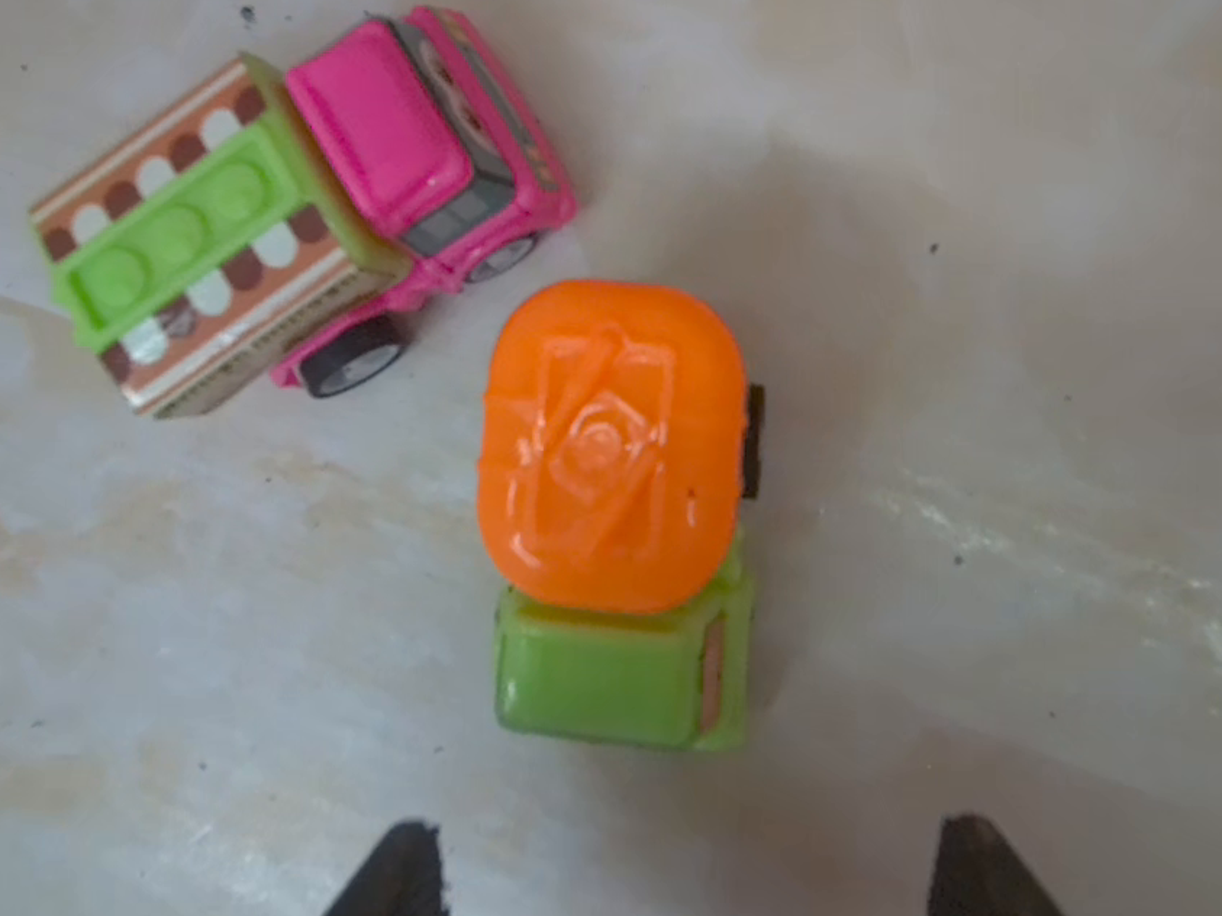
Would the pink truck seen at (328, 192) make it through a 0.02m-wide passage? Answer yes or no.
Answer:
No.
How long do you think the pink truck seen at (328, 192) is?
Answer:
0.053m.
